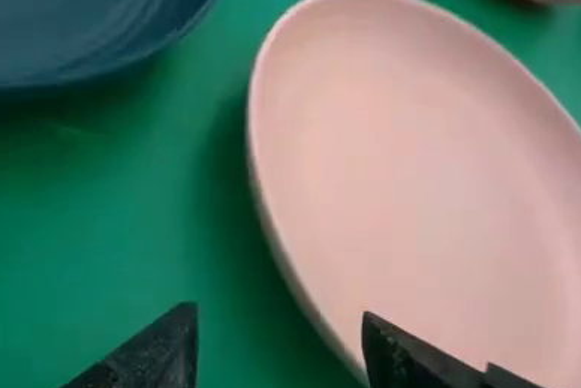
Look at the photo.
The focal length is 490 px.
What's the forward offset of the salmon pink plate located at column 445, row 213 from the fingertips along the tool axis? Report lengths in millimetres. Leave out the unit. 96
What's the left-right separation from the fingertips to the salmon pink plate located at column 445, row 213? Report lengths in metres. 0.080 right
